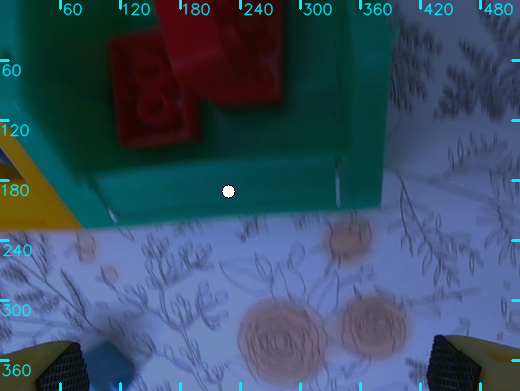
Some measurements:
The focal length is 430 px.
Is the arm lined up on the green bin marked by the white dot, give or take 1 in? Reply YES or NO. YES
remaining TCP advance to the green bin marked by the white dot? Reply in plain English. Looking down the gripper's axis, the fingertips are behind the green bin marked by the white dot by 3.0 in.
